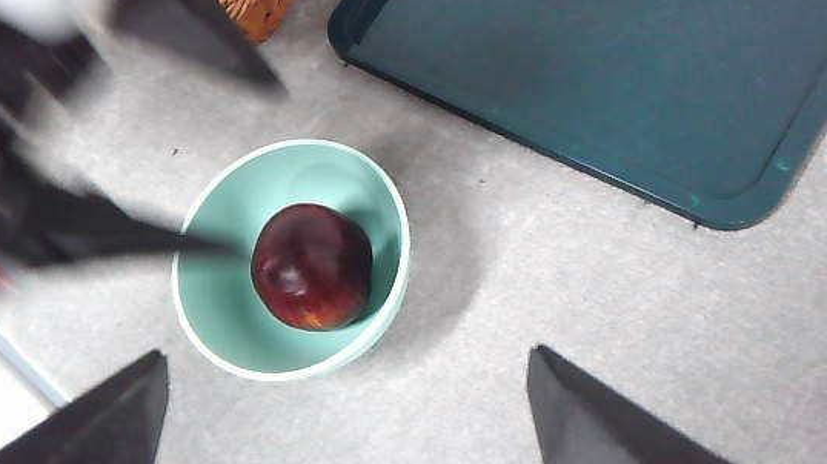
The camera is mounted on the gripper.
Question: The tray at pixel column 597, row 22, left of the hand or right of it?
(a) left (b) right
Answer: b

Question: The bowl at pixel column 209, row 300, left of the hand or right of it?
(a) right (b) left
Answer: b

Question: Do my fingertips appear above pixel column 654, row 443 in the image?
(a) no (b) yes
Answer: b

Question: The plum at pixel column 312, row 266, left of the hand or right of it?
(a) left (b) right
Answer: a

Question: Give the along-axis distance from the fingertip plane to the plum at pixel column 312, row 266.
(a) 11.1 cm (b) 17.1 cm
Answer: b

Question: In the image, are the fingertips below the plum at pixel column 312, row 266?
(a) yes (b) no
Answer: a

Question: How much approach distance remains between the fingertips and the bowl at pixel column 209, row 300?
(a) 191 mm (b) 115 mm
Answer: a

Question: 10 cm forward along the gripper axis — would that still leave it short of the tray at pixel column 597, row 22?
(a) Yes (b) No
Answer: a

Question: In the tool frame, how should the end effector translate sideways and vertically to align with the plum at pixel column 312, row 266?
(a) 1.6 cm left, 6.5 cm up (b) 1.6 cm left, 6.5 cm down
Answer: b

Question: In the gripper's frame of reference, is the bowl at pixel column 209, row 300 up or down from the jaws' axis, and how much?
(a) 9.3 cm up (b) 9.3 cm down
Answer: b

